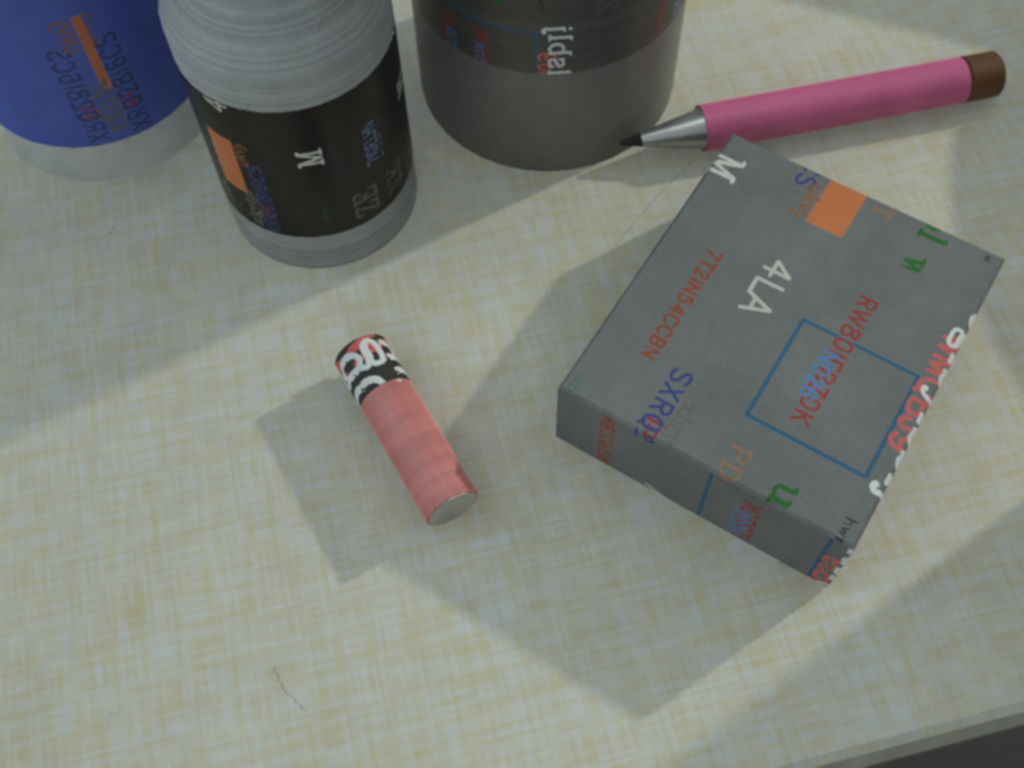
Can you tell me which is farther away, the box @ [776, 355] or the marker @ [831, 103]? marker
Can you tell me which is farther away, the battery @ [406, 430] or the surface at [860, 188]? surface at [860, 188]
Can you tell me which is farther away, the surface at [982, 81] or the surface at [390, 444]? surface at [982, 81]
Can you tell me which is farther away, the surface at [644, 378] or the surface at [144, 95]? surface at [144, 95]
